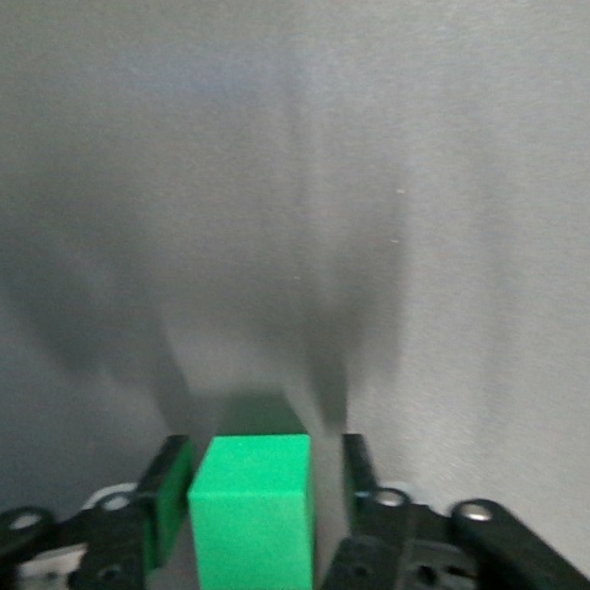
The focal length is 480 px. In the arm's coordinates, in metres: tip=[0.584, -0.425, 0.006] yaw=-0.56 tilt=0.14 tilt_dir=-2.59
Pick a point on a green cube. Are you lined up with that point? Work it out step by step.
Green cube: pixel (250, 492)
Spot straight below the gripper: (266, 480)
Error right in the image ≈ -0.001 m
Error up in the image ≈ 0.015 m (measured parallel to the ground, though from here the point appears below the landing spot)
Image right, in the arm's axes = (cos(yaw), sin(yaw)) = (cos(-0.56), sin(-0.56)) = (0.847, -0.531)
Image up, in the arm's axes = (-sin(yaw), cos(yaw)) = (0.531, 0.847)
Move = error right × image right + error up × image up = -0.001 × (0.847, -0.531) + 0.015 × (0.531, 0.847) = (0.007, 0.013) m
Target = tip + move = (0.584, -0.425) + (0.007, 0.013) = (0.591, -0.412) m
Distance to move = √(0.007² + 0.013²) = 0.015 m
Lined up (within 0.02 m)? 0.015 < 0.02, so yes
